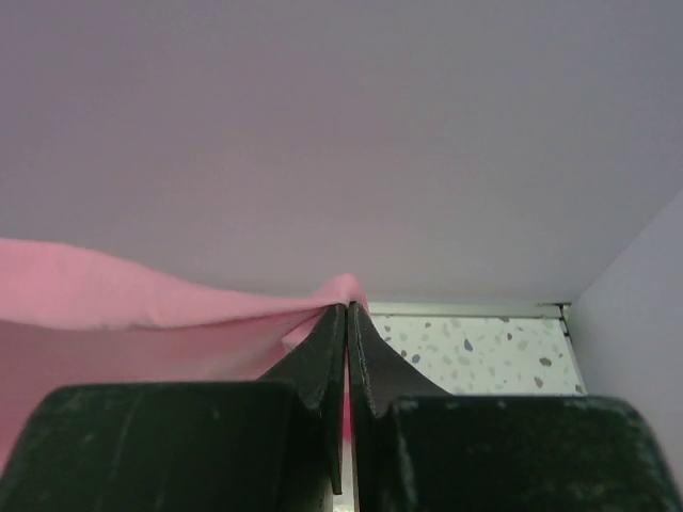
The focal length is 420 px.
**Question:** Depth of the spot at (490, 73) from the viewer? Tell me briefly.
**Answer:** The spot at (490, 73) lies at roughly 38.9 centimetres from the camera.

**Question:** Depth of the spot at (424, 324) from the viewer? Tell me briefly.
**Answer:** The spot at (424, 324) lies at roughly 68.8 centimetres from the camera.

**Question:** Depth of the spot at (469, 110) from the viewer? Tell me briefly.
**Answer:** The spot at (469, 110) lies at roughly 42.2 centimetres from the camera.

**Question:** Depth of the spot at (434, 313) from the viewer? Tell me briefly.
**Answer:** The spot at (434, 313) lies at roughly 70.3 centimetres from the camera.

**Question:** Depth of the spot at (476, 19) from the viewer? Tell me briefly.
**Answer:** The spot at (476, 19) lies at roughly 35.1 centimetres from the camera.

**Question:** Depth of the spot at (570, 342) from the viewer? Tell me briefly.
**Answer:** The spot at (570, 342) lies at roughly 68.8 centimetres from the camera.

